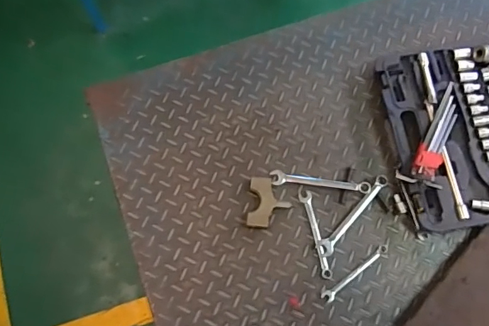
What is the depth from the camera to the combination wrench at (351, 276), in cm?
84.3
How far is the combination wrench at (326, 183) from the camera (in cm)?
89.4
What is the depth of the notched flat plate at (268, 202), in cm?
87.8
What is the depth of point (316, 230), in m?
0.867
